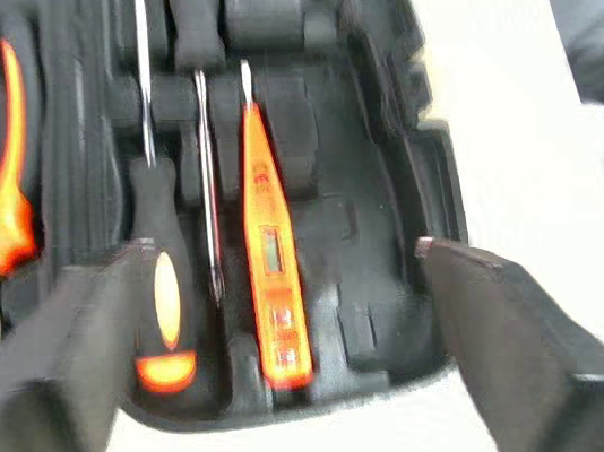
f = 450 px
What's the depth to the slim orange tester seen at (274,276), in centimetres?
15.7 cm

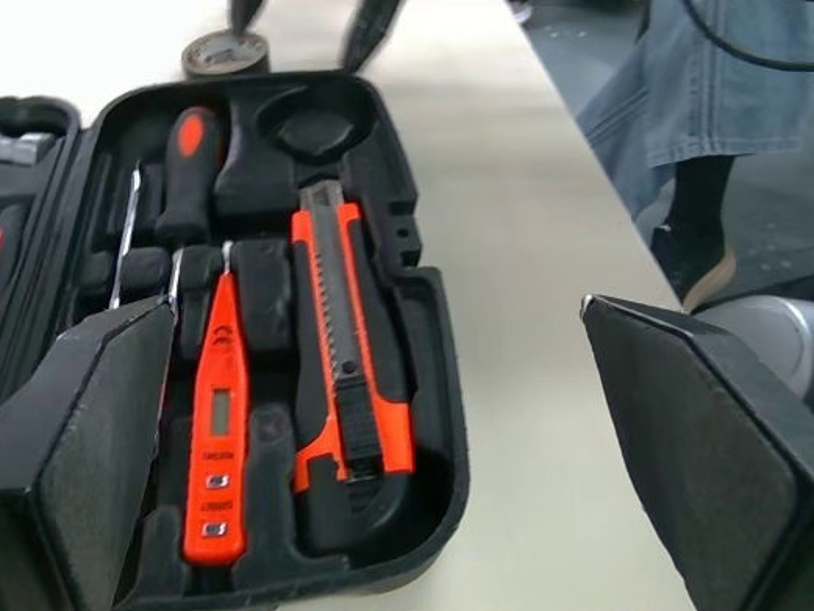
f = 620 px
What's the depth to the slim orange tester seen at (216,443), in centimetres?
18.6 cm

